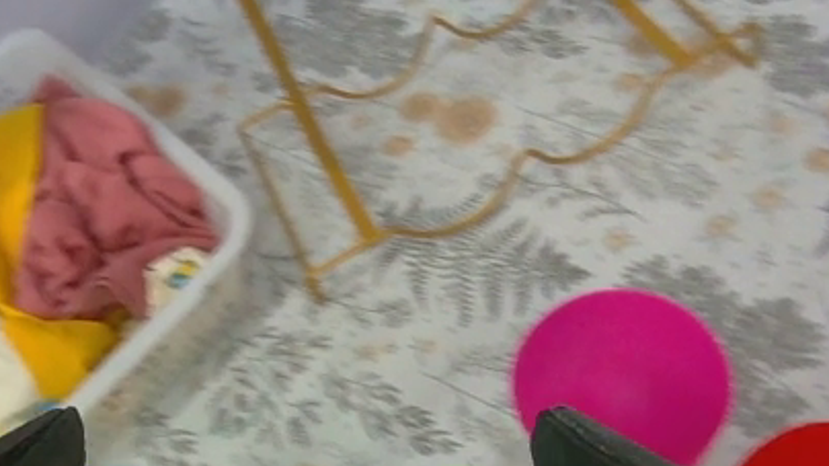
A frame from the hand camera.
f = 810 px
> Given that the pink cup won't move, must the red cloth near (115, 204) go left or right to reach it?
Right.
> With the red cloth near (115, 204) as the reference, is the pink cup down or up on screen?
Down.
